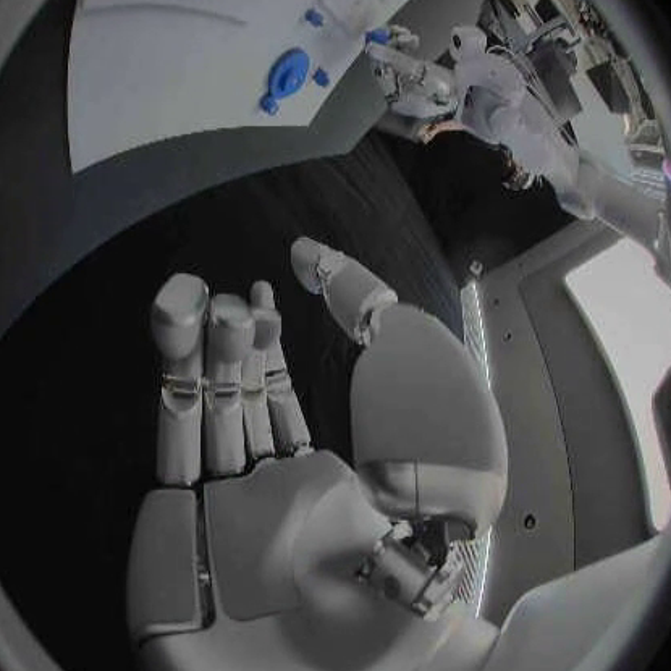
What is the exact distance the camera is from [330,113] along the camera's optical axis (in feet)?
1.23

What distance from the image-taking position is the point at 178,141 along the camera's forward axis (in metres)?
0.16

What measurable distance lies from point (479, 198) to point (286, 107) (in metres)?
2.95

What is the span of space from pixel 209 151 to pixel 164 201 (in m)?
0.08

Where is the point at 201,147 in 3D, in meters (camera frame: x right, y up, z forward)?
(-0.165, 0.191, 0.200)

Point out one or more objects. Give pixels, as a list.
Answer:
- board (175, 39)

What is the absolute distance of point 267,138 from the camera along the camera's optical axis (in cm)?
29.7

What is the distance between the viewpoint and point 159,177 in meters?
0.18

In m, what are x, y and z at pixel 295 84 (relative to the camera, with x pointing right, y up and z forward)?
(-0.045, 0.257, 0.202)

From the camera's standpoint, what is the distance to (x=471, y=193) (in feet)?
7.36

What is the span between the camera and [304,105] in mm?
286

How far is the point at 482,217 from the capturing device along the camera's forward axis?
92.33 inches

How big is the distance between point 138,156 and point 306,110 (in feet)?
0.94

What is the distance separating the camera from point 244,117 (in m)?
0.21
